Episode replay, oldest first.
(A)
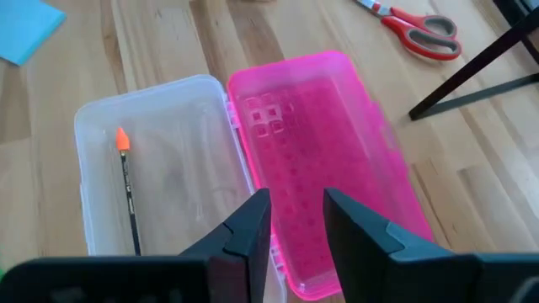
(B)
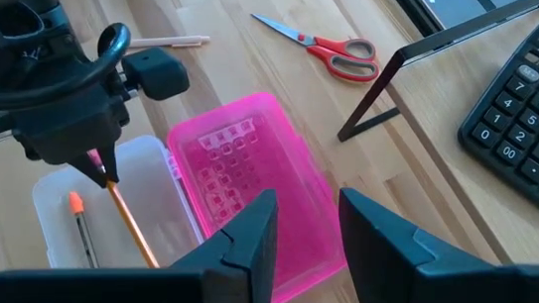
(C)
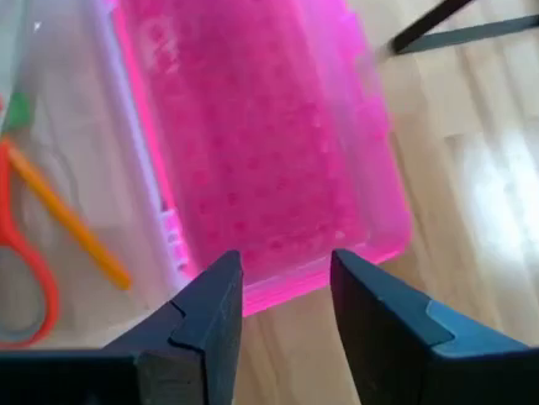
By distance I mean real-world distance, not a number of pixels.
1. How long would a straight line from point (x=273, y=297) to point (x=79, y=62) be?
16 centimetres
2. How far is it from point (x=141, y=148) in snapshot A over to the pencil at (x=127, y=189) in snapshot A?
4 centimetres
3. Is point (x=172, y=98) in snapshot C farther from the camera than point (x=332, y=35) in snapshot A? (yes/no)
no
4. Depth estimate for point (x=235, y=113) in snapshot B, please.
39 centimetres
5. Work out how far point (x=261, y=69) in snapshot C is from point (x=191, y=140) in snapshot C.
6 centimetres
